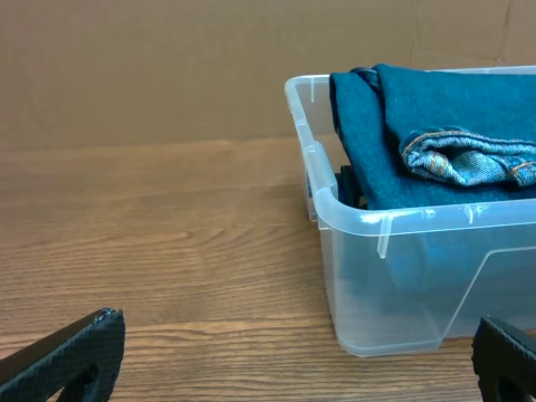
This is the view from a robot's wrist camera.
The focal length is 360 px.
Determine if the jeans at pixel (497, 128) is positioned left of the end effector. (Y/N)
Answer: N
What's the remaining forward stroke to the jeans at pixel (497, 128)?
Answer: 8.9 inches
